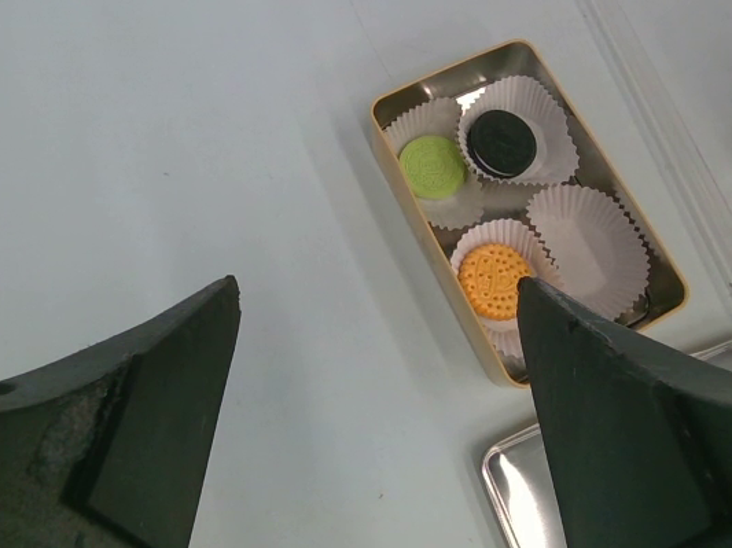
grip width for the black cookie at x=501, y=142 - 4.6 cm
distance the tan box at x=512, y=59 to the orange cookie at x=492, y=269 - 13.7 cm
